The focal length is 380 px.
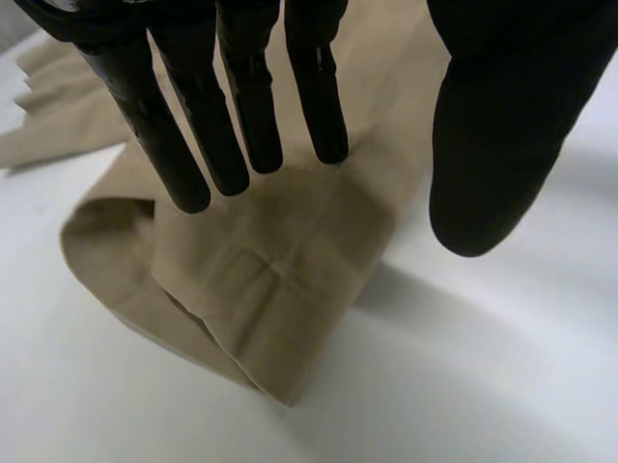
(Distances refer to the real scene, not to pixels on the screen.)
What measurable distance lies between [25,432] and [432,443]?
181 mm

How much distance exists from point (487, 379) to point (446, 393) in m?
0.017

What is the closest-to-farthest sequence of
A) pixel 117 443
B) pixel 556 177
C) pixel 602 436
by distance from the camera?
pixel 602 436, pixel 117 443, pixel 556 177

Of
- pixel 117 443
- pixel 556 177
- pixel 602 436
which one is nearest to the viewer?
pixel 602 436

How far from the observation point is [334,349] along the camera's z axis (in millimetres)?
169

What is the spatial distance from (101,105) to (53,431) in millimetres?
295

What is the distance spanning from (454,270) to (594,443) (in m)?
0.080

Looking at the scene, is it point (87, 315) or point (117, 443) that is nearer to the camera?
point (117, 443)

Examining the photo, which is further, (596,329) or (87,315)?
(87,315)

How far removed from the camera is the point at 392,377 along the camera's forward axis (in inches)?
6.32

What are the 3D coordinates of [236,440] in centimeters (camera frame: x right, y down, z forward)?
(-3.0, 8.5, 15.5)

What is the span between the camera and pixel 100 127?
13.36 inches

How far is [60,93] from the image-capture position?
405 millimetres

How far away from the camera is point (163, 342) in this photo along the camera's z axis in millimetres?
184

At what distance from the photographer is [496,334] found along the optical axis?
0.522 ft

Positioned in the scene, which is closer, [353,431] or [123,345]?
[353,431]

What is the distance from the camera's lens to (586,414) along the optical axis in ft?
0.453

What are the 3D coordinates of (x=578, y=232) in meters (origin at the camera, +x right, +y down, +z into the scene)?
(0.127, -0.001, 0.178)

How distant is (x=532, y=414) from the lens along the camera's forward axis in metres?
0.141

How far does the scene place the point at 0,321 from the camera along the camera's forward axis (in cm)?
22.3

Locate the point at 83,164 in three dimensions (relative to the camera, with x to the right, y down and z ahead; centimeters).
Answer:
(-18.6, -5.8, 30.9)

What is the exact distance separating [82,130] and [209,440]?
12.25 inches

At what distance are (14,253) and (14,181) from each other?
0.096 m
